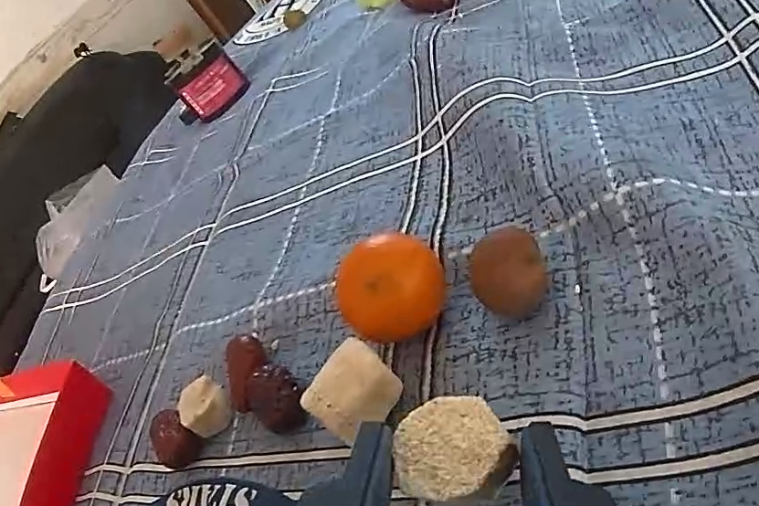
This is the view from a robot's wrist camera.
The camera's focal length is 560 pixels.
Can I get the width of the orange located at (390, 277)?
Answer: 3.4 cm
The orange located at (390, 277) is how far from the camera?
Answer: 16.8 cm
